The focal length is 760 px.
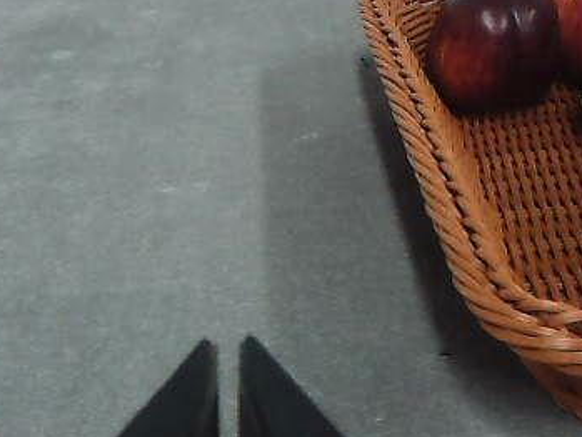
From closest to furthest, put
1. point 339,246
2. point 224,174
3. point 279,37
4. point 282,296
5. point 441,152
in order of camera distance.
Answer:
point 441,152
point 282,296
point 339,246
point 224,174
point 279,37

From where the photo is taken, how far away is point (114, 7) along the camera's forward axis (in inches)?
24.11

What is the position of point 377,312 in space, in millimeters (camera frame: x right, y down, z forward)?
(33, 36, 296)

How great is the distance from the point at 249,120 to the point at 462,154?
0.130 meters

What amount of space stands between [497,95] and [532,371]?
0.544 ft

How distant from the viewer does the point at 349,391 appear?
0.874 ft

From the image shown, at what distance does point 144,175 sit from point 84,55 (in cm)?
18.1

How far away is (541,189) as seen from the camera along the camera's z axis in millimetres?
334

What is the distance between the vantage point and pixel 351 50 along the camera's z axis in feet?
1.606

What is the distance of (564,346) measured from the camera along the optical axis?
0.660 feet

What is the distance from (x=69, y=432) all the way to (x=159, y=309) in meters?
0.063

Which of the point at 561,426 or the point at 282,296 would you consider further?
the point at 282,296

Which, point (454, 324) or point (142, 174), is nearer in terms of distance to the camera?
point (454, 324)

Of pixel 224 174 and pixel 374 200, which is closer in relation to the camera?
pixel 374 200

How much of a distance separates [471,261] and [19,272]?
0.657 ft

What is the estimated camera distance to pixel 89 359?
286mm

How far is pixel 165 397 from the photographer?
101 mm

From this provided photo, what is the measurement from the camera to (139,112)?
44.4 centimetres

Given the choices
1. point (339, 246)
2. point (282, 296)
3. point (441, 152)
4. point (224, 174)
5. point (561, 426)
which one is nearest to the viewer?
point (561, 426)

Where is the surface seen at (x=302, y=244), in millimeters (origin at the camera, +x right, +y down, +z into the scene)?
(5, 11, 332)

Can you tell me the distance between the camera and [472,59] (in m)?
0.359

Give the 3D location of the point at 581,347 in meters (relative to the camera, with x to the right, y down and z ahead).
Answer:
(0.073, 0.033, 0.202)

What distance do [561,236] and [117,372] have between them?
0.588 ft
